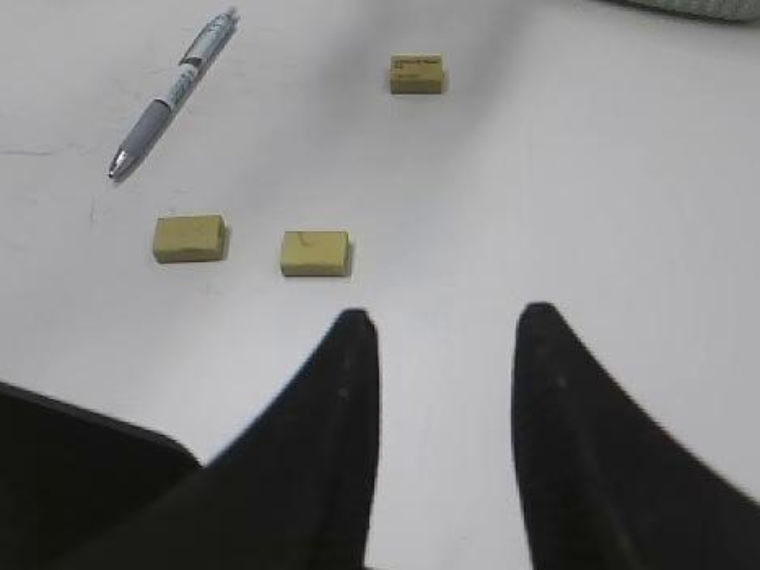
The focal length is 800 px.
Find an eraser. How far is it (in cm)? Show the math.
Position in the image: (187, 238)
Endpoints: (153, 241), (224, 237)
Size in pixels = √((224 - 153)² + (241 - 237)²) = 71 px
Actual size ≈ 3.4 cm
Distance from the camera = focal length × actual size / size in pixels = 800 × 3.4 / 71 = 38.3 cm
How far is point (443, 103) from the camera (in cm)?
45.8
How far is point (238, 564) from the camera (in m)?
0.061
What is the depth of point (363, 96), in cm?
46.1
